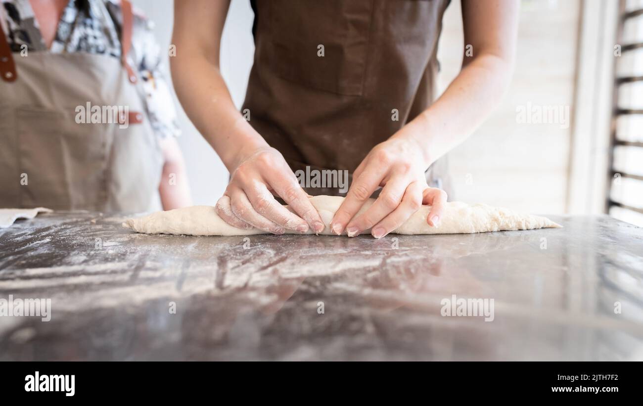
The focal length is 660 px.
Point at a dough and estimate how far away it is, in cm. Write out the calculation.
Position in the image: (328, 208)
Opposite edges: (122, 225), (557, 225)
Apparent size = 557 − 122 = 435 px
Actual size ≈ 46.0 cm
Distance from the camera = focal length × actual size / apparent size = 660 × 46.0 / 435 = 69.8 cm
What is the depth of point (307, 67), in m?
0.806
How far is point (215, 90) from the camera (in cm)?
77.2
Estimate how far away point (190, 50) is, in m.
0.804
